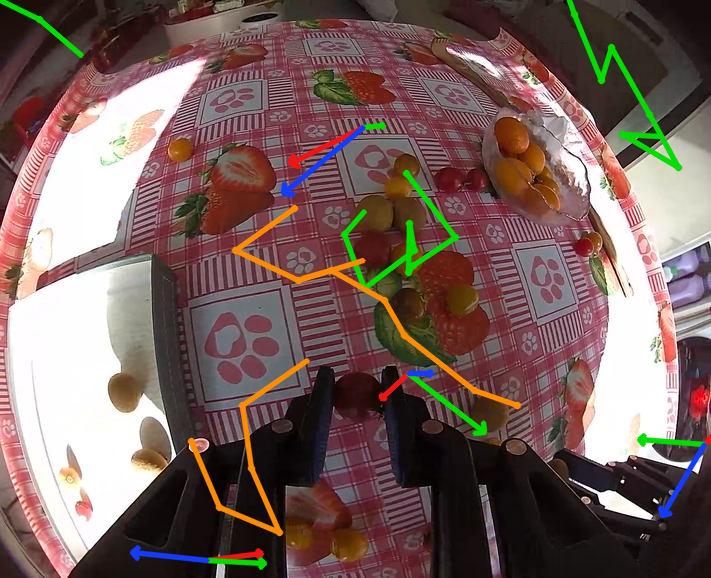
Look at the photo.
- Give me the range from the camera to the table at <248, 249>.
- About 0.171m.
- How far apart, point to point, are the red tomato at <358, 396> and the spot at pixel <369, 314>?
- About 0.074m.
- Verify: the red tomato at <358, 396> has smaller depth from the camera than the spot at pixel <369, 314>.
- Yes.
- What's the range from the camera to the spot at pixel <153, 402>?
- About 0.135m.
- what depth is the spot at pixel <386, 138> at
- About 0.212m.
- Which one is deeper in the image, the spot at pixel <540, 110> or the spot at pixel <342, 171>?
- The spot at pixel <540, 110>.
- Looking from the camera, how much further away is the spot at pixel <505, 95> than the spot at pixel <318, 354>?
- About 0.114m.
